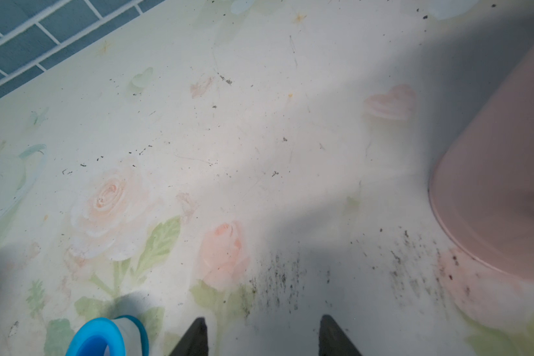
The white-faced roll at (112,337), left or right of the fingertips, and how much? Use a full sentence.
Lining my fingers up with the white-faced roll at (112,337) takes a sideways move of 10.3 centimetres to the left.
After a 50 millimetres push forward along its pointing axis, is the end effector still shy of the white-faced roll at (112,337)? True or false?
false
